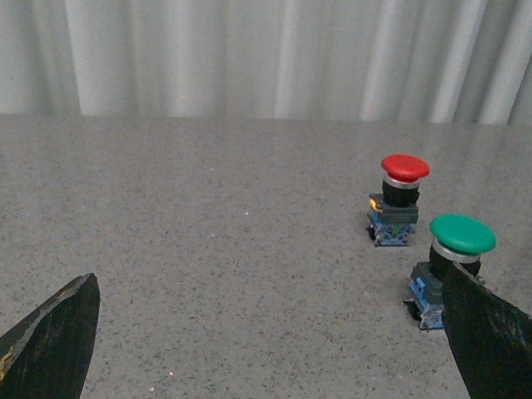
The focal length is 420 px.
Do you know how wide the red button at (404, 168) is? In centimetres, please. -> Looks like 3.6 centimetres.
At what distance from the camera does the green button at (459, 232) appear? In centimetres, please. -> 26.2 centimetres or so.
please estimate depth for the red button at (404, 168)
In centimetres, please. -> That's 33.8 centimetres.
